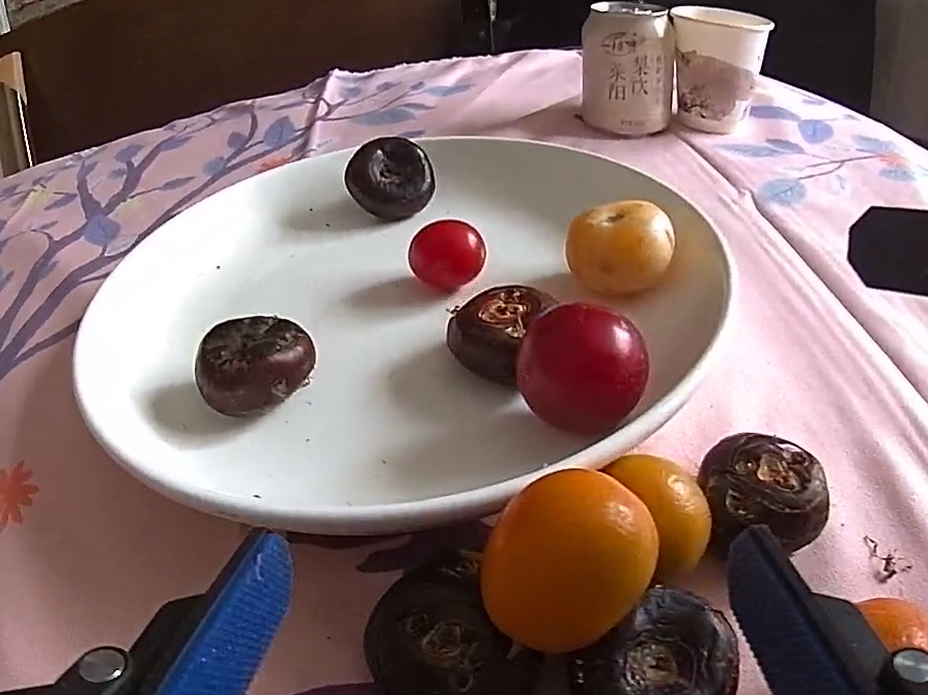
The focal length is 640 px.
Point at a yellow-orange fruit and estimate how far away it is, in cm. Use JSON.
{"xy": [621, 245], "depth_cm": 23.5}
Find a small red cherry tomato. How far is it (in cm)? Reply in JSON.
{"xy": [447, 254], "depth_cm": 25.2}
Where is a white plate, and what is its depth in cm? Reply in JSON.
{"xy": [403, 352], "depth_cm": 23.5}
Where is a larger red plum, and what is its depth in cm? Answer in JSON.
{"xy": [582, 368], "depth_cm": 17.3}
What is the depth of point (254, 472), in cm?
18.7
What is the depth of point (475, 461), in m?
0.19
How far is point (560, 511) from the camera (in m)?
0.12
